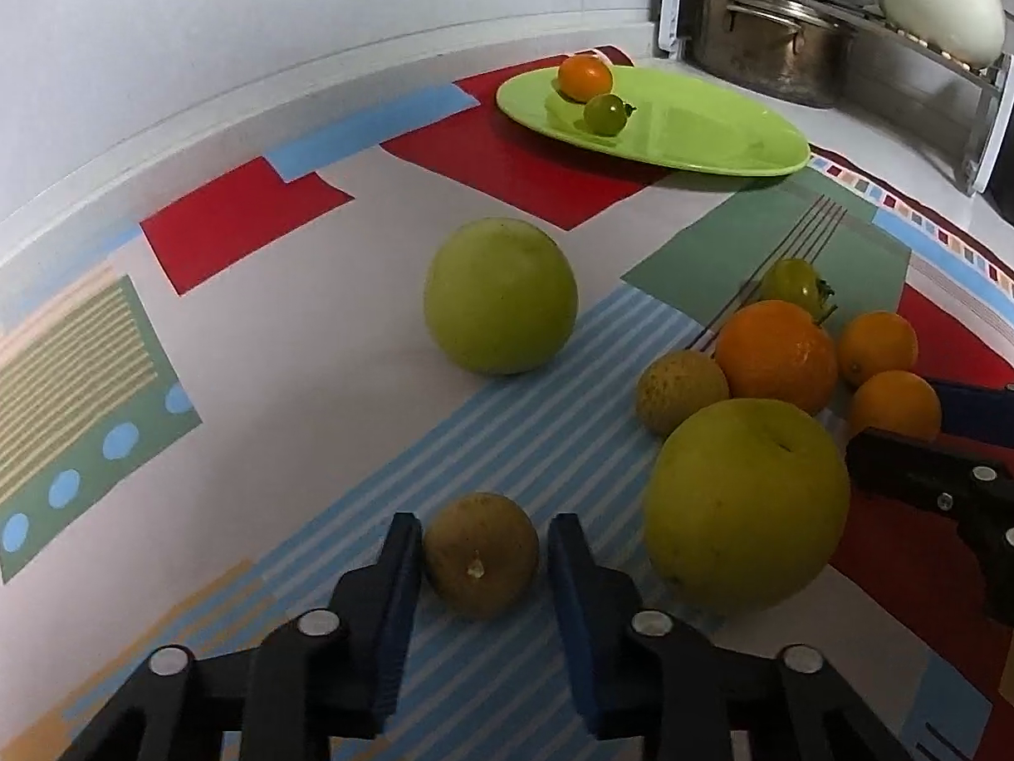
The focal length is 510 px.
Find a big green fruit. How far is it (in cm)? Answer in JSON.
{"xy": [501, 289], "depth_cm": 14.0}
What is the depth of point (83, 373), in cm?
17.6
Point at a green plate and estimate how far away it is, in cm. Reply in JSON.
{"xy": [690, 124], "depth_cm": 31.2}
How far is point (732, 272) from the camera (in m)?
0.20
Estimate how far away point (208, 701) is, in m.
0.06
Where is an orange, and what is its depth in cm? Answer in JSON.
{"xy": [773, 353], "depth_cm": 12.6}
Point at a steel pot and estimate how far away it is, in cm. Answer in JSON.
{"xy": [769, 46], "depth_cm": 36.8}
